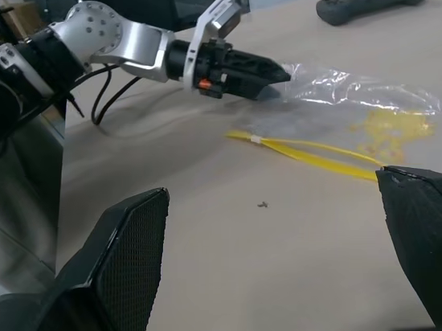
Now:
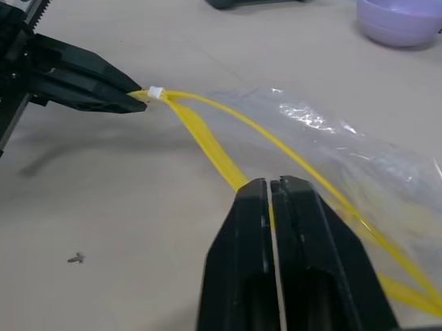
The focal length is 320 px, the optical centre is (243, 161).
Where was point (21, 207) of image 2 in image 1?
[221, 175]
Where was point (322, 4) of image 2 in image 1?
[437, 4]
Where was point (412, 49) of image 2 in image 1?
out of view
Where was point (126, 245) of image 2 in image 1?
[293, 198]
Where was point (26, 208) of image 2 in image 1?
[224, 176]
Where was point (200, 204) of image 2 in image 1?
[341, 173]
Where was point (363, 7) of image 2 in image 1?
out of view
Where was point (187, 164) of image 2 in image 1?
[327, 147]
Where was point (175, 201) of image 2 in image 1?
[322, 171]
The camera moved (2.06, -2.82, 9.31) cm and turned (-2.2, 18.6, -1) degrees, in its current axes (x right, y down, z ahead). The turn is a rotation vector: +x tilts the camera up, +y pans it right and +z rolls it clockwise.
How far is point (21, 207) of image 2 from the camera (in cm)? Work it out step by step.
In image 1: (221, 175)
Lens distortion: too large to triangulate
Depth by eye ~ 20.1 cm
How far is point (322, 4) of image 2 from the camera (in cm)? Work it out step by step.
In image 1: (437, 4)
Lens distortion: small
Corrected for the turn = (437, 4) rotated by (2.2, -18.6, 1) degrees = (319, 12)
Disparity in y = 12 - 4 = 8 px, too small to triangulate
Depth by eye ~ 58.5 cm
